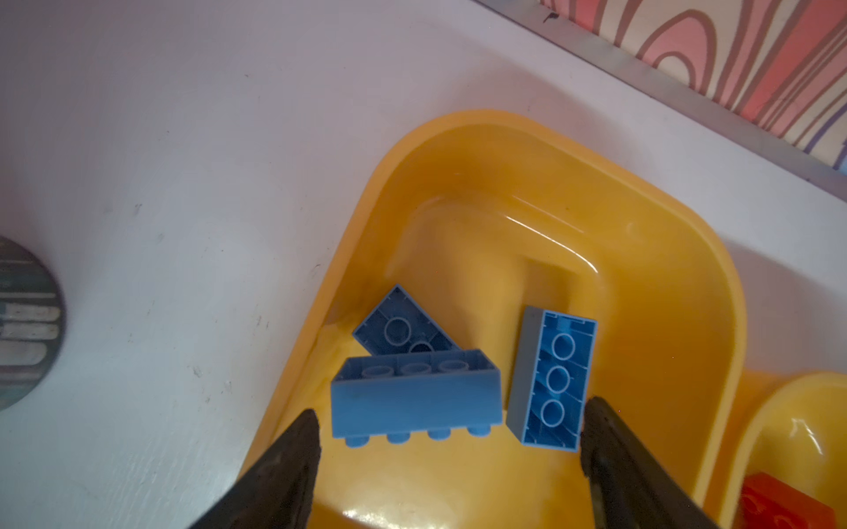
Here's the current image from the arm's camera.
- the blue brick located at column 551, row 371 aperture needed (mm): 37
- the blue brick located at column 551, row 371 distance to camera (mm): 160
